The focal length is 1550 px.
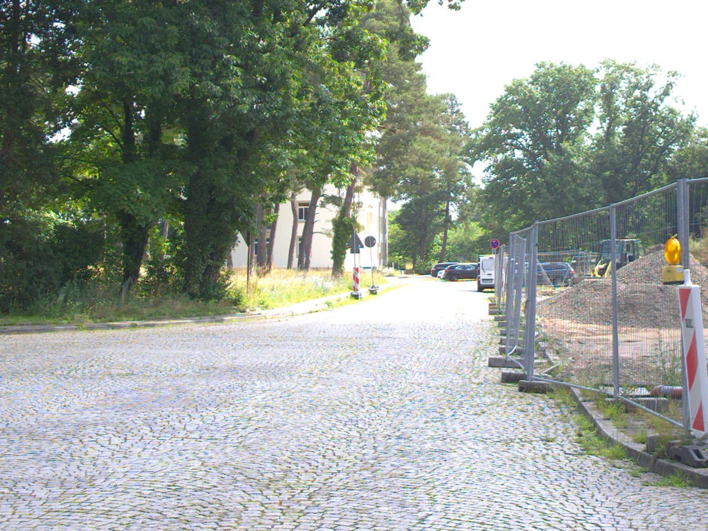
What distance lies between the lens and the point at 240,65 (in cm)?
4117

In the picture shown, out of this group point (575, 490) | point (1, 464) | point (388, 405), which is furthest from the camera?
point (388, 405)

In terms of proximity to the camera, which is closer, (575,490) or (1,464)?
(575,490)

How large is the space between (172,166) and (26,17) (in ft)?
19.2

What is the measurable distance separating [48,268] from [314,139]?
10333mm

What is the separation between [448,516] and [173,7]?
110 feet

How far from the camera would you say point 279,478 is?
36.5 feet

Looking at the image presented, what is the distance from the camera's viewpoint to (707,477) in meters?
10.5

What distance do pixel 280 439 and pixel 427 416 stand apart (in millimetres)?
2617

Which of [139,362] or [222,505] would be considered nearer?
[222,505]

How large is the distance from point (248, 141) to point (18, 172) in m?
8.52

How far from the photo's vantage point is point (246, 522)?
30.6 feet

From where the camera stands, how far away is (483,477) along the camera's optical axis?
11269 mm

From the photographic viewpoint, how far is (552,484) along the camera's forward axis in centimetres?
1091

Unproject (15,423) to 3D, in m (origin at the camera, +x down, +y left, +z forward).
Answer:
(1.50, 3.24, 14.91)

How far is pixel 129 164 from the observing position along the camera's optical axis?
4541cm

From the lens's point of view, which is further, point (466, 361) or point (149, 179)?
point (149, 179)

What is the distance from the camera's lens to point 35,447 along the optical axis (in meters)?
13.3

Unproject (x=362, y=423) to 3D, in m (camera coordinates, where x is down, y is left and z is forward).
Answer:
(1.52, -0.08, 15.10)

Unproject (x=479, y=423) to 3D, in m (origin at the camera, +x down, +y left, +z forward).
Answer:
(1.55, -1.23, 15.34)

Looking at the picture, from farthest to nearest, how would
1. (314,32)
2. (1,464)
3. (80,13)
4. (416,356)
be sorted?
(314,32) → (80,13) → (416,356) → (1,464)

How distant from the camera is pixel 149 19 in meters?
40.9

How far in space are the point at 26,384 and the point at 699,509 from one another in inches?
454
